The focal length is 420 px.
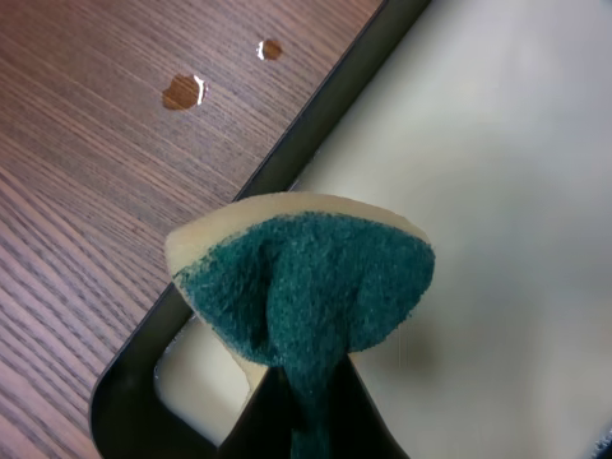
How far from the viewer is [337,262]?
8.4cm

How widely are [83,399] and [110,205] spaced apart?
0.089 metres

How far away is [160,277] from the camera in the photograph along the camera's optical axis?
186mm

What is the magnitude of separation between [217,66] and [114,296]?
112 millimetres

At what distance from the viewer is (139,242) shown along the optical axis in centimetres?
18.6

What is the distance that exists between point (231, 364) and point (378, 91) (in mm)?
133

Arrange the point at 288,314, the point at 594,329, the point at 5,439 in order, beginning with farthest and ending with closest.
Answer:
the point at 5,439 → the point at 594,329 → the point at 288,314

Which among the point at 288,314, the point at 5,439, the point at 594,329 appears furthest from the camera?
the point at 5,439

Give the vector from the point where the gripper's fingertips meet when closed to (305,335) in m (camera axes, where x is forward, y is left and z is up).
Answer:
(-0.014, 0.001, 0.013)

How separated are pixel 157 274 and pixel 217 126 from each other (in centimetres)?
7.1

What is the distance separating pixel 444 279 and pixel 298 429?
0.113 metres

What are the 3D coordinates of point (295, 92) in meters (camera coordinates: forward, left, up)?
(0.181, 0.005, 0.060)

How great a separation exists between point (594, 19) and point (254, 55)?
14.5 cm

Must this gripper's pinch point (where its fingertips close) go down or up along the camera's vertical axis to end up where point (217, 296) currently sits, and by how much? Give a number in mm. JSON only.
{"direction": "up", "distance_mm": 21}

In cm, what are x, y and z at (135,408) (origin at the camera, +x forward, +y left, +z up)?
(16.2, 6.7, -7.0)

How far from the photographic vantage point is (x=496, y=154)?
6.79 inches

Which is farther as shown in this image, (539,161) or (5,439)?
(5,439)

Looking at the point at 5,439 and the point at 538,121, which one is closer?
the point at 538,121

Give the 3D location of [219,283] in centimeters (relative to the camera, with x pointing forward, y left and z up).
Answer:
(8.2, 1.7, -1.1)

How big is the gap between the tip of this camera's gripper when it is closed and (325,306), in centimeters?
2.2

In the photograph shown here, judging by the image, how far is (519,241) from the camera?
172mm

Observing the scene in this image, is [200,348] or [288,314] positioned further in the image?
[200,348]

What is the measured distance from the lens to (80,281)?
0.618 feet

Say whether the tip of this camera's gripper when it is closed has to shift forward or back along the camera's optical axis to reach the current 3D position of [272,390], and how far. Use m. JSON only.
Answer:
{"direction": "back", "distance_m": 0.020}

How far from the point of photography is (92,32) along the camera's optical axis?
0.615 ft

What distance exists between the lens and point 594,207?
17.0 cm

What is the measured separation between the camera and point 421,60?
0.174 m
